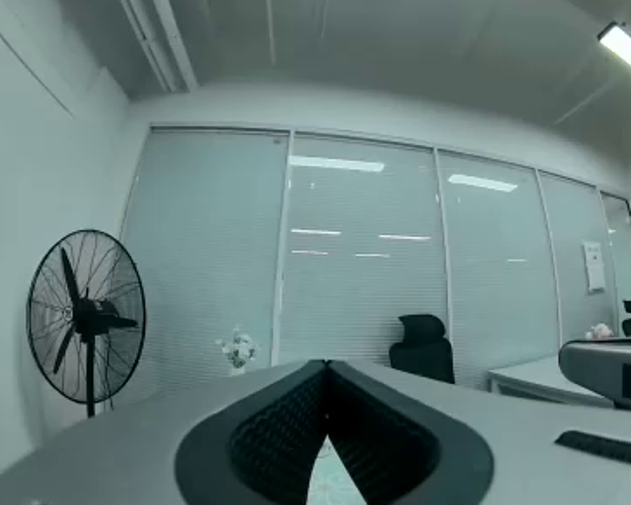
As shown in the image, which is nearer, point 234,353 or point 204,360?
point 234,353

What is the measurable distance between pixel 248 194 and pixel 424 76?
194.2 cm

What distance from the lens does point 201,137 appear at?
1.737 m

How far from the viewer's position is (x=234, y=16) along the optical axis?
184.1cm

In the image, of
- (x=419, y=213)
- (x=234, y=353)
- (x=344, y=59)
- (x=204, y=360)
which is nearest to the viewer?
(x=234, y=353)

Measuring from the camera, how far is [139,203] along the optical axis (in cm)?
160.9

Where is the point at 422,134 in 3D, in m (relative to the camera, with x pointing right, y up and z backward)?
(0.852, 0.945, -1.853)

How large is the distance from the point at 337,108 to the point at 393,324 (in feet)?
5.355

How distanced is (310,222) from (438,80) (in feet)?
6.191

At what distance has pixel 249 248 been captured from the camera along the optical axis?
159.7 cm

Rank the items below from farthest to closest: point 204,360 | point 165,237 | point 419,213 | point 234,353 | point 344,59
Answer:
point 344,59 > point 419,213 > point 165,237 > point 204,360 > point 234,353

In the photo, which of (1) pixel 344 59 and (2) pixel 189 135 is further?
(1) pixel 344 59

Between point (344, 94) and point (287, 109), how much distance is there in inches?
19.49

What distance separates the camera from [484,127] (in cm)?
193.5

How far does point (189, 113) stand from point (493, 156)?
8.273ft

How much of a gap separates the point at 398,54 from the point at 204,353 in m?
2.945

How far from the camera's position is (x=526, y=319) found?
5.297 ft

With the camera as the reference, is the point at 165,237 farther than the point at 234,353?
Yes

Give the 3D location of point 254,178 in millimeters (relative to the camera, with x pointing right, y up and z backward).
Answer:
(-411, 490, -1694)

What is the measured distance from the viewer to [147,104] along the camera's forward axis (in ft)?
5.753

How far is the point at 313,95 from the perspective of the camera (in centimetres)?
185.4

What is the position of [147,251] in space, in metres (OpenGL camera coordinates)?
(-1.085, -0.007, -1.550)

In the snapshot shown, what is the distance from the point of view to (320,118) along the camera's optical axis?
5.949ft
